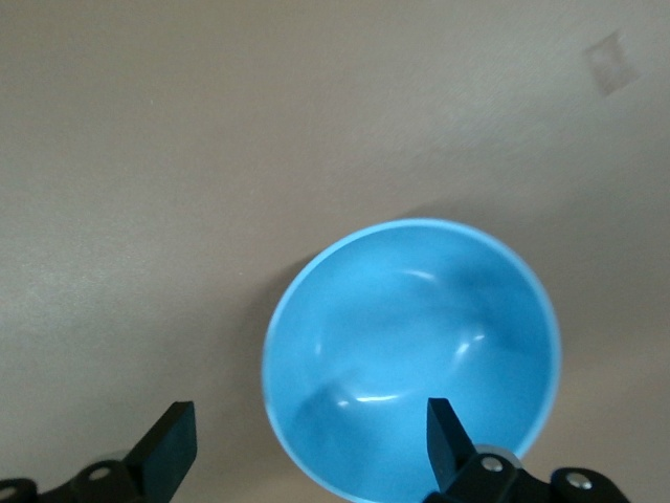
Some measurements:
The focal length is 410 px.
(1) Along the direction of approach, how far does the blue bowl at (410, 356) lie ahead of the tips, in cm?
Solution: 6.3
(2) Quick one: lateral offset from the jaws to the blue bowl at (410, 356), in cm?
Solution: right: 5.1
